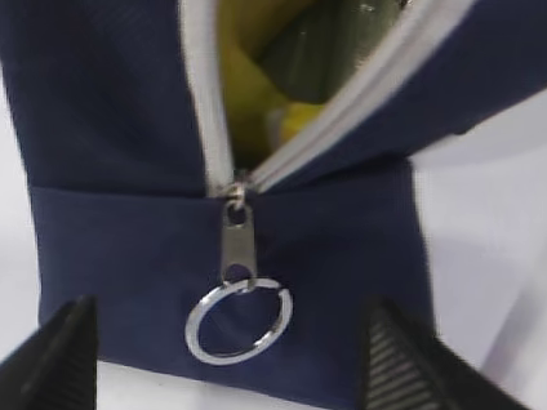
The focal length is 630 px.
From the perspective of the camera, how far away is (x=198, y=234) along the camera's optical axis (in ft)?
0.511

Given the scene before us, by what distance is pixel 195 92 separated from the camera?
0.119 meters

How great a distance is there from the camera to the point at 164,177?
0.144 metres

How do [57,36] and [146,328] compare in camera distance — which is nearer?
[57,36]

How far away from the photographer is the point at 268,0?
0.776ft

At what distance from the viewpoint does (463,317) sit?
0.240 meters

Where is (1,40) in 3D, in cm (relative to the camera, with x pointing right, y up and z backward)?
(-5.1, 3.1, -11.7)

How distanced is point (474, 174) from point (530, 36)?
0.600ft

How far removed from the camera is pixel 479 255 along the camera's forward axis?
0.855ft

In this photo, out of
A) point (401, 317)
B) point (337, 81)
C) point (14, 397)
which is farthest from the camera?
point (337, 81)

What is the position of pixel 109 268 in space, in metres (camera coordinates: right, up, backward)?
(-0.044, -0.017, -0.167)

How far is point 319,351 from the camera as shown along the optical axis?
18.8cm

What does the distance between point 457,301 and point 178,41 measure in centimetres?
17.2

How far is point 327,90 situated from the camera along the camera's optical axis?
0.760 ft

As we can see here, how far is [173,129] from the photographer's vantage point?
0.130 m

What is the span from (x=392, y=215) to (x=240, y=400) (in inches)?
3.54

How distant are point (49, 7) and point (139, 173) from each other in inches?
1.73

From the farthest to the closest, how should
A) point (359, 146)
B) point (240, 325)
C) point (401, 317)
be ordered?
1. point (240, 325)
2. point (359, 146)
3. point (401, 317)

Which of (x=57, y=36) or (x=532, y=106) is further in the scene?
(x=532, y=106)

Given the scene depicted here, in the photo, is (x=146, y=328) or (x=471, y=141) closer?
(x=146, y=328)

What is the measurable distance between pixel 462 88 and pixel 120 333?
0.120m

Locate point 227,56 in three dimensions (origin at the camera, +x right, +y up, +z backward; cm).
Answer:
(-1.3, 4.1, -17.2)

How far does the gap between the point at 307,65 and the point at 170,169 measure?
0.116m
